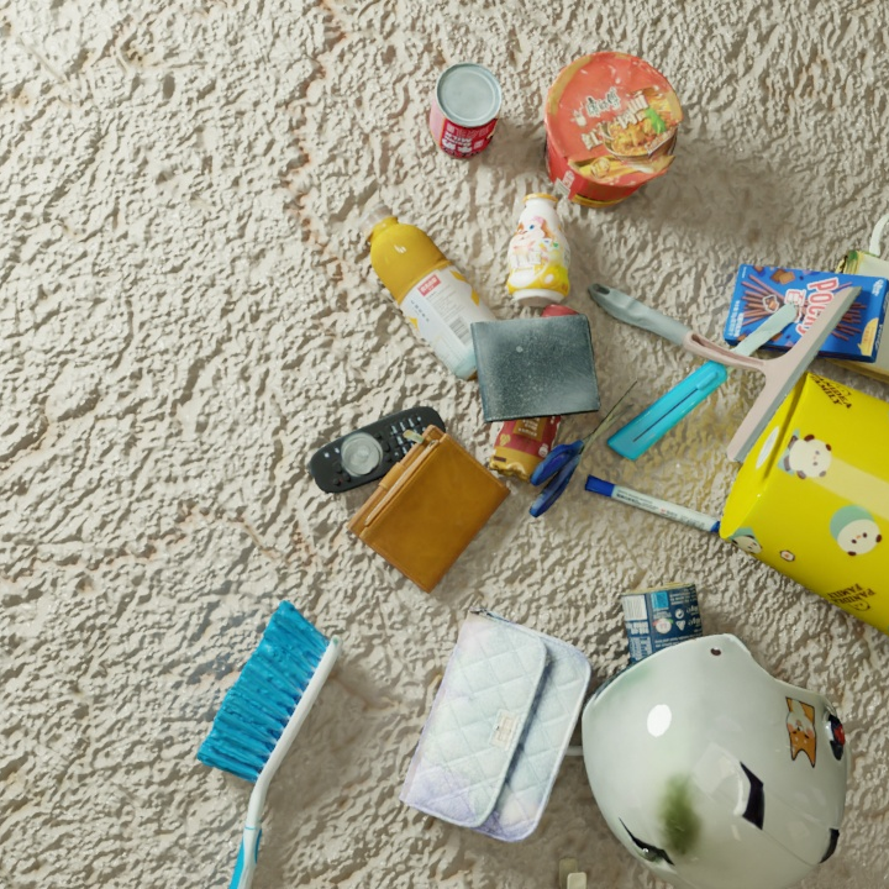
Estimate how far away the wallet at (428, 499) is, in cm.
108.8
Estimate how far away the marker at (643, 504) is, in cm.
115.1
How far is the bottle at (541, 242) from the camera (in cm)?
113.8
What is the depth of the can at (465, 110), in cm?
112.4
